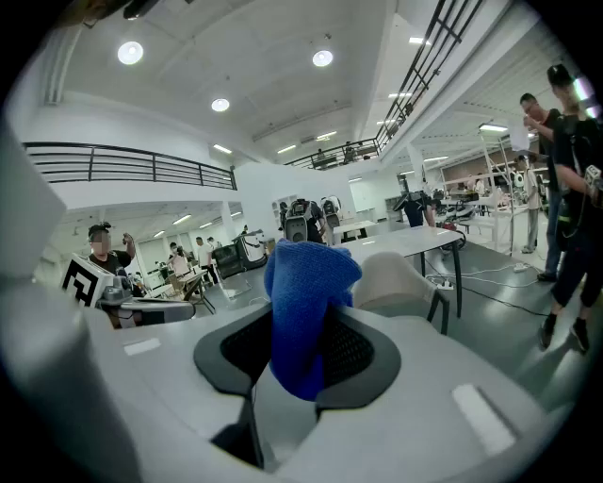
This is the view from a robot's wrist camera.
[request] Please identify which of pixel 333,190 and pixel 341,339 is nearest the camera.
[reply] Closer: pixel 341,339
[request] Need depth of pixel 339,177 from the camera. I need it in metres.
[reply] That's 3.96 m.
[request] Estimate depth: pixel 212,271. I need it in metres.
[reply] 3.59 m from the camera.
[request] Check whether the distance from the camera to pixel 275,182 exceeds 2.8 m. Write 1 for yes and 0 for no.
[reply] 1
[request] what is distance of pixel 283,173 to the camera
I need it in metres.
[reply] That's 4.01 m.
[request] In three-dimensional space, how far apart are pixel 341,339 and pixel 212,271? I need it in metres.
[reply] It comes to 4.43 m.
